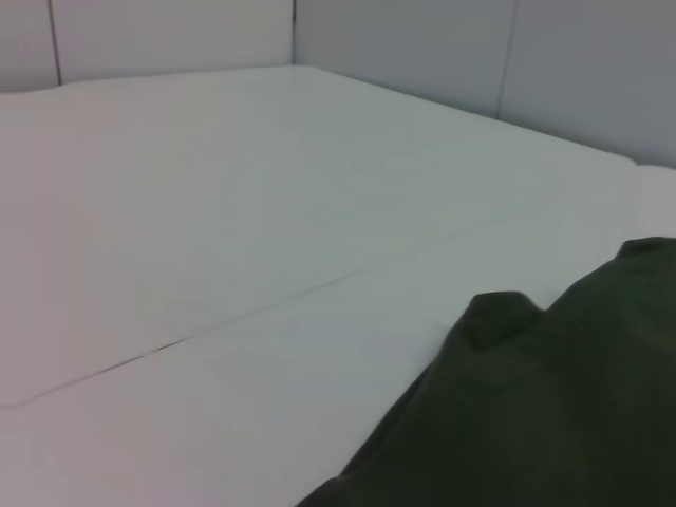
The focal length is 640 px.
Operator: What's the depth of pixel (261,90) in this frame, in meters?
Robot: 0.890 m
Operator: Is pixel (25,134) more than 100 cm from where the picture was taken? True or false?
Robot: false
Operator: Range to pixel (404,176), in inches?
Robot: 24.0 in
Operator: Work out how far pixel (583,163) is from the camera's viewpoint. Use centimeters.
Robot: 68.8 cm
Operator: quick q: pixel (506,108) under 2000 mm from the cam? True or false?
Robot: true
